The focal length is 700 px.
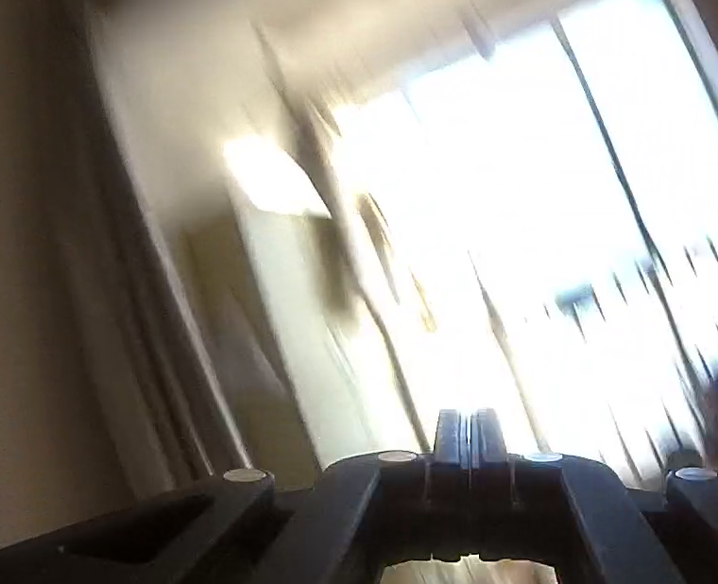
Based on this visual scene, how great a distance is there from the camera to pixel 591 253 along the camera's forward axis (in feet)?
10.158

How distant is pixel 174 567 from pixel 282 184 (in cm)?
254.7

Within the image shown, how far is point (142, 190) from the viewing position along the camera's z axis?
1.964m

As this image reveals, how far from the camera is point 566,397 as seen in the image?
3.121m

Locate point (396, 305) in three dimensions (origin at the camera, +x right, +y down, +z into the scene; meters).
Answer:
(0.154, 0.057, 2.934)

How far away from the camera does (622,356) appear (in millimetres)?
3021

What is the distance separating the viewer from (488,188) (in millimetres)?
3286

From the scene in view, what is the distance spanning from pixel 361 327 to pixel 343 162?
67.8cm

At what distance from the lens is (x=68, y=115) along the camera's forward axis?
2.001 m

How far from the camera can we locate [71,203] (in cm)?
197.4

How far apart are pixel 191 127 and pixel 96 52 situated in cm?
65.4

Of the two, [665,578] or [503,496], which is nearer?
[665,578]

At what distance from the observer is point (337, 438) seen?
2.325 m

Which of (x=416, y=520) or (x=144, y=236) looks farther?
(x=144, y=236)

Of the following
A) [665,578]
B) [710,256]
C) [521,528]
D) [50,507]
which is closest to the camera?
[665,578]

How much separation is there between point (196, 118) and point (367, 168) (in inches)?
31.39

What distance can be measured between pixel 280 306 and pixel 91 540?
7.317 ft

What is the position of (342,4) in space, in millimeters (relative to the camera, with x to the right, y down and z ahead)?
(-105, -1295, 3020)

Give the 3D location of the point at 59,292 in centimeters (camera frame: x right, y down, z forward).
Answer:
(-92.0, 0.9, 202.6)

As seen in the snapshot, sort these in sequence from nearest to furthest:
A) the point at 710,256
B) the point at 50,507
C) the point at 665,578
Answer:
the point at 665,578
the point at 50,507
the point at 710,256

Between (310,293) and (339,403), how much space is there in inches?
15.53

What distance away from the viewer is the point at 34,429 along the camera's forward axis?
1.807 metres

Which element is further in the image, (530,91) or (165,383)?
(530,91)
